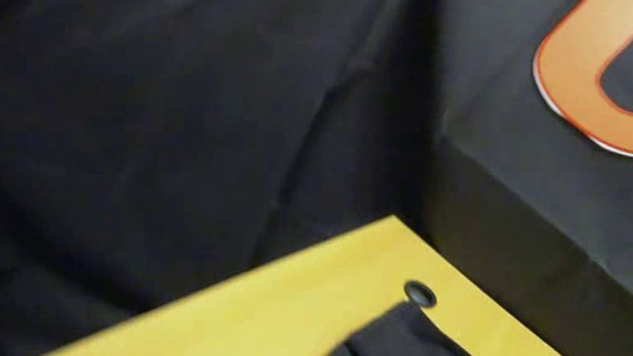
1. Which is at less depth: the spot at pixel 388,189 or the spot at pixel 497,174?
It's the spot at pixel 497,174.
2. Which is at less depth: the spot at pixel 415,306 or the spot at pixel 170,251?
It's the spot at pixel 415,306.
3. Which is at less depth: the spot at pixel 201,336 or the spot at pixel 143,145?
It's the spot at pixel 201,336.
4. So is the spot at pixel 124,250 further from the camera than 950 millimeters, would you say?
no
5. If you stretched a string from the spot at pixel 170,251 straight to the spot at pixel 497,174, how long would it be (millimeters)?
My estimate is 644 millimeters.
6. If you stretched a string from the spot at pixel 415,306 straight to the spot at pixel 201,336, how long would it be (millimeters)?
Straight line: 260 millimeters.
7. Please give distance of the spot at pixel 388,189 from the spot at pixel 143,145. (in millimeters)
Somewhere around 443 millimeters.
